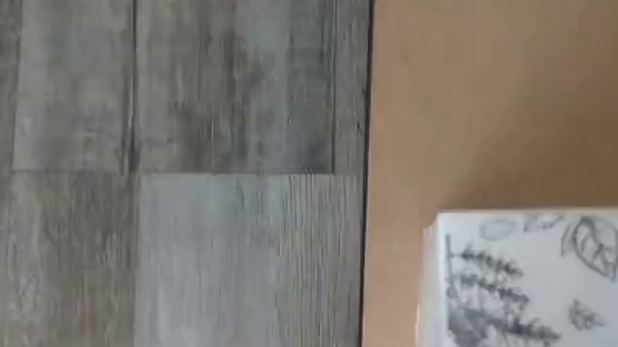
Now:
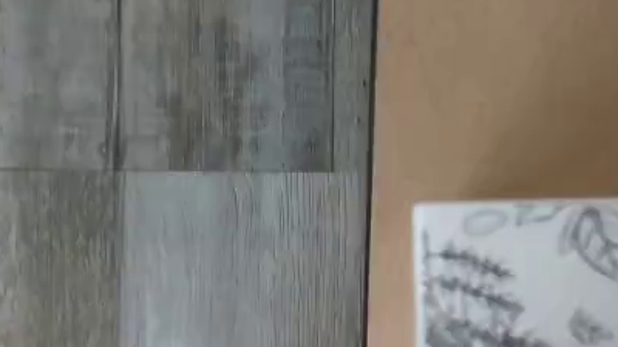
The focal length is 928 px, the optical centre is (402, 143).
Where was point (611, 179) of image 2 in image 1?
[588, 181]
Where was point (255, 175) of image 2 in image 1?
[261, 176]
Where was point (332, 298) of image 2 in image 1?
[333, 292]
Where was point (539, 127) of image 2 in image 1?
[523, 133]
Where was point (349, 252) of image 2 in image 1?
[349, 249]
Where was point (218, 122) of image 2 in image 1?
[226, 127]
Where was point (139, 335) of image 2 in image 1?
[153, 326]
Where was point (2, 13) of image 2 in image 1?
[25, 25]
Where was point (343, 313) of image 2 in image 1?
[343, 306]
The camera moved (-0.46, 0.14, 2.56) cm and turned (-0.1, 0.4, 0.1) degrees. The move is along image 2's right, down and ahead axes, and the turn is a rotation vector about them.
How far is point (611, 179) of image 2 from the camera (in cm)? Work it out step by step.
Match in image 1: (588, 181)
Lens distortion: small
Corrected for the turn = (588, 181) rotated by (0.1, -0.4, -0.1) degrees = (581, 179)
Shift in x = 581 - 611 = -30 px
Pixels from centre = 581 - 402 = 179 px
Depth = (focal length * move right - pixels from centre * move ahead) / shift = (928 * (-0.46) - 179 * 2.56) / (-30) = (-426.88 - 458.24) / (-30) = -885.12 / (-30) = 29.5 cm
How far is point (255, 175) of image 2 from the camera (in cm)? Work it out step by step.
Match in image 1: (261, 176)
Lens distortion: small
Corrected for the turn = (261, 176) rotated by (0.1, -0.4, -0.1) degrees = (254, 175)
Shift in x = 254 - 255 = -1 px, too small to triangulate
Depth by eye ~ 37.1 cm
